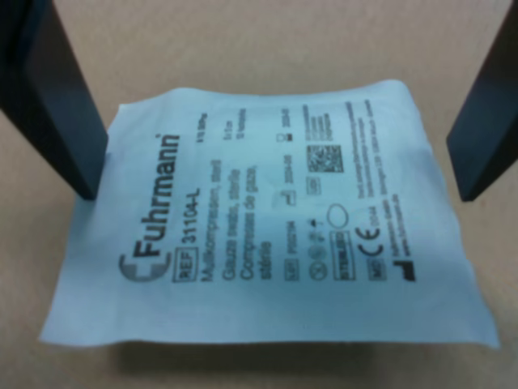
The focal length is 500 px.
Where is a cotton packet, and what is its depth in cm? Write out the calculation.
Location: (267, 235)
Edge pixels: (75, 212), (454, 214)
Span in the image = √((454 - 75)² + (214 - 212)²) = 379 px
Actual span ≈ 8.3 cm
Depth = focal length × actual span / span in the image = 500 × 8.3 / 379 = 10.9 cm
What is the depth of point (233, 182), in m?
0.110
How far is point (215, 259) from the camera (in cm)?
9.9
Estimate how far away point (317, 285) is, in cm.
9.7
